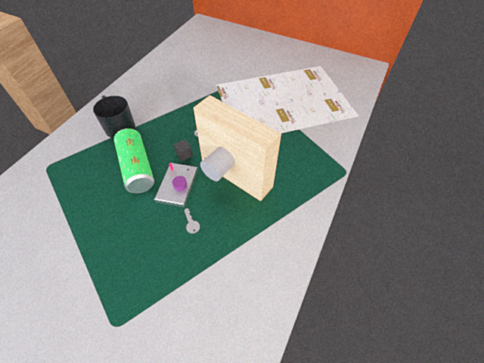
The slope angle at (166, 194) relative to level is 0°.
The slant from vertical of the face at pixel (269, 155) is 0°.
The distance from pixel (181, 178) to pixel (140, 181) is 0.076 metres.
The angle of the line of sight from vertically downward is 35°.
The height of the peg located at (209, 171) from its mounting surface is 0.044 metres.
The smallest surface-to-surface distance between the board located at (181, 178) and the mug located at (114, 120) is 0.138 metres.
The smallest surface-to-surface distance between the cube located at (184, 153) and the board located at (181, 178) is 0.016 metres.
